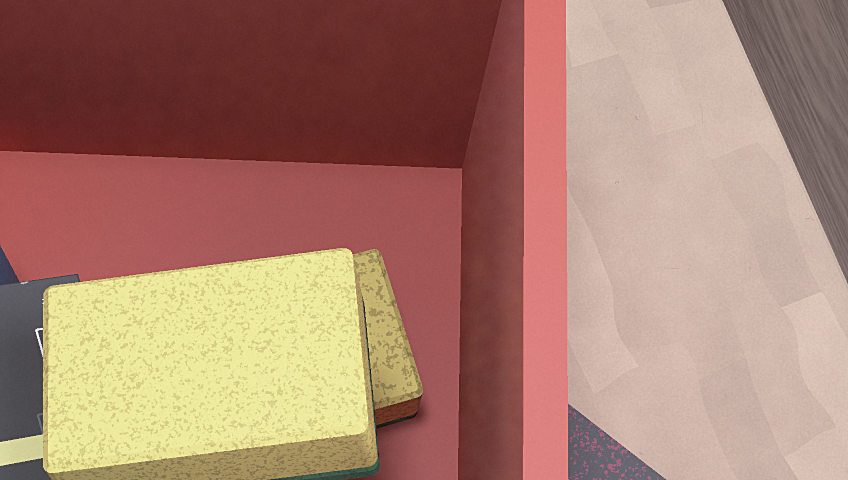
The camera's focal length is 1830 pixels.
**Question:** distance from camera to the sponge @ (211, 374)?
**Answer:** 0.503 m

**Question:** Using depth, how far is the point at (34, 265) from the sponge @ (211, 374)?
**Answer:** 0.214 m

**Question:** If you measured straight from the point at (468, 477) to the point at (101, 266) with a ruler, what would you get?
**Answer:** 0.168 m

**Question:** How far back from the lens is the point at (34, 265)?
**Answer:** 0.695 m

